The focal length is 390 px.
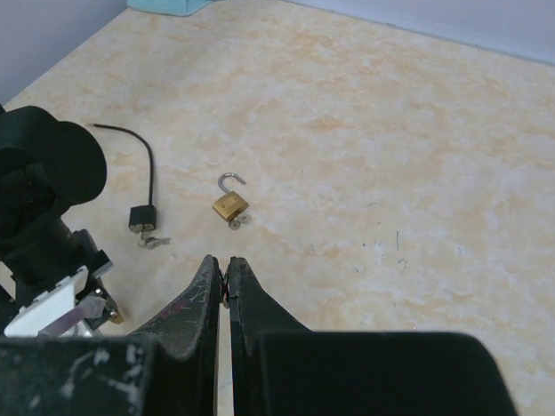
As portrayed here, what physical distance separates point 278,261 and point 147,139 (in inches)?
11.90

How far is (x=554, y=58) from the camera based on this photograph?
0.61 meters

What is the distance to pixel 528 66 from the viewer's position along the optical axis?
60.1 centimetres

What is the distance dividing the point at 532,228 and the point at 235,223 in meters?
0.34

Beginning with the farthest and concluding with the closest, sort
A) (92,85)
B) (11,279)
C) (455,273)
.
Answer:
(92,85) → (11,279) → (455,273)

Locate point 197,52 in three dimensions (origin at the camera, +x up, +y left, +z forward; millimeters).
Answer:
(289, 151, 705)

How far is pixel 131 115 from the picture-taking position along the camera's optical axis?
0.63 m

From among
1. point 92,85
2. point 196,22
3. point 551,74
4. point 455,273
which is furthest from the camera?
point 196,22

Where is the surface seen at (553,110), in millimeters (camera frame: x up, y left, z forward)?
(131, -369, 551)

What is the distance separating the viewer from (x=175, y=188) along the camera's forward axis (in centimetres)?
53.7

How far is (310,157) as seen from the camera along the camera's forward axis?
1.785 feet

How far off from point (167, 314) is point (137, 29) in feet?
2.73

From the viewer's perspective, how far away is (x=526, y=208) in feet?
1.56

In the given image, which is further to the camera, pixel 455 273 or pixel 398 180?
pixel 398 180

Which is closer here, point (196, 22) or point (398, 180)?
point (398, 180)

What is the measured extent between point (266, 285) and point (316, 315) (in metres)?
0.07

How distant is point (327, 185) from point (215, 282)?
41.7cm

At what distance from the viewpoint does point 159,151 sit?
579 mm

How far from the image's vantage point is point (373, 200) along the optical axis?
0.50m

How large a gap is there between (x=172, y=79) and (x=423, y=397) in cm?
71.2

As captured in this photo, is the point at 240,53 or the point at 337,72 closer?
the point at 337,72

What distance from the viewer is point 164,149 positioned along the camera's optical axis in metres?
0.58

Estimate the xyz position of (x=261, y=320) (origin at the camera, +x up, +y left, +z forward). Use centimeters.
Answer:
(-2.5, 0.4, 8.5)
